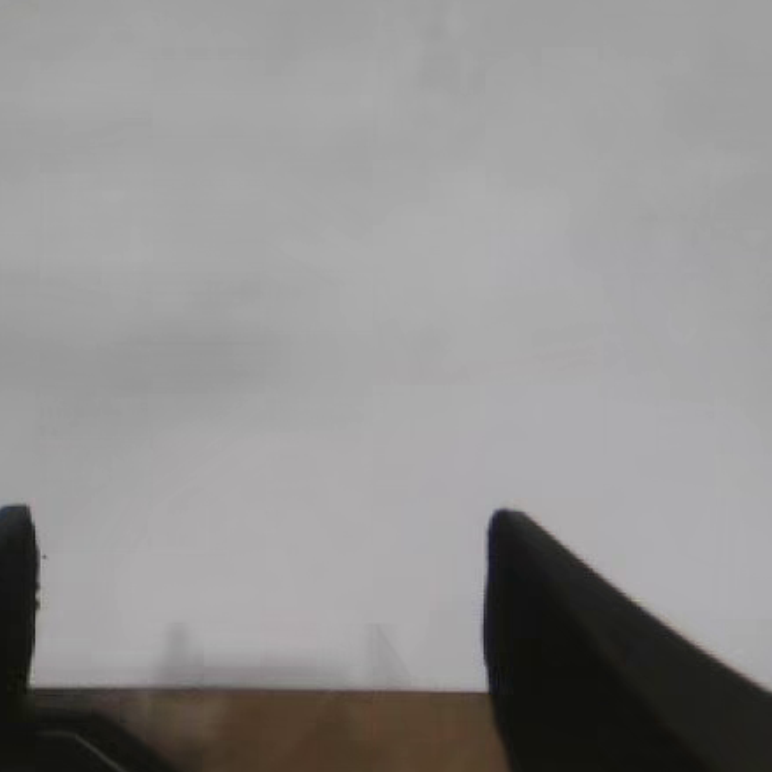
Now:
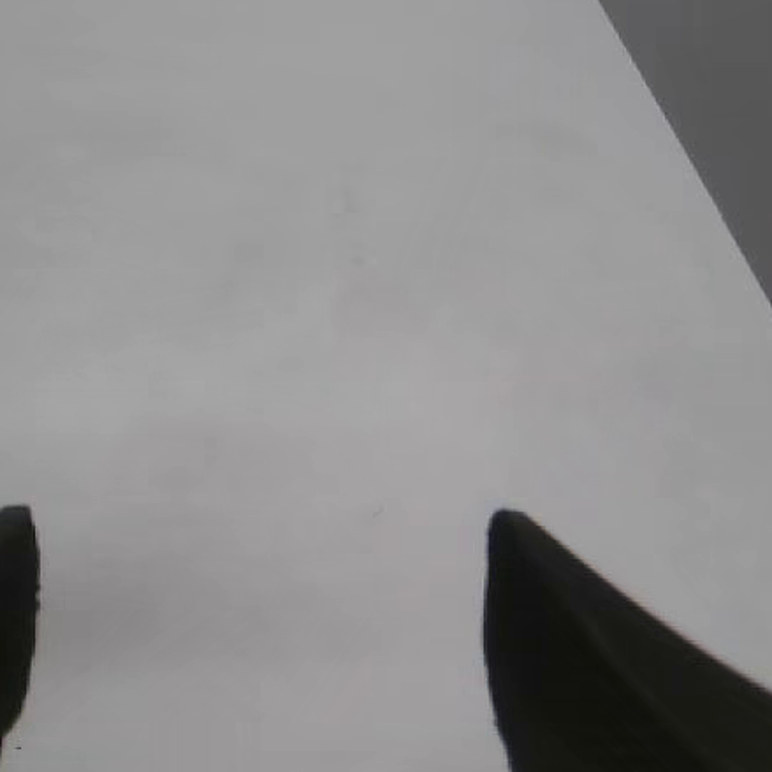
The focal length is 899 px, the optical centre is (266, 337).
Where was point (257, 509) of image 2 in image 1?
[296, 336]
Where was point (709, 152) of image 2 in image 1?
out of view
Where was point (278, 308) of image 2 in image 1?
[335, 90]
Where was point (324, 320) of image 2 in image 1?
[388, 110]
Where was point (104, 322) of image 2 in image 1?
[131, 96]
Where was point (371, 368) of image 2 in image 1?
[438, 174]
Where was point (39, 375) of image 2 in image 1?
[57, 159]
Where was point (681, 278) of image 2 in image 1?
out of view
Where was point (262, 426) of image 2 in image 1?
[308, 239]
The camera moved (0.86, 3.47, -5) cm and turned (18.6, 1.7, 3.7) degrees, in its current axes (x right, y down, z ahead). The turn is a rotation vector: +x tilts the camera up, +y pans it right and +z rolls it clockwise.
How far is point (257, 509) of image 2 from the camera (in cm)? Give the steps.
Match in image 1: (296, 336)
Lens distortion: small
With the camera's turn undone = (296, 336) rotated by (-18.6, -1.7, -3.7) degrees = (280, 637)
Disparity in y = 637 − 509 = 128 px
Pixels from centre = 637 − 337 = 300 px
Depth = (focal length × move down − pixels from centre × move ahead) / disparity = (899 × 3.47 − 300 × (-5)) / 128 = (3119.53 − (-1500)) / 128 = 4619.53 / 128 = 36.1 cm
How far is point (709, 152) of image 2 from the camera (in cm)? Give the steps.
Match in image 1: out of view, so can't triangulate
Depth by eye ≈ 72.7 cm
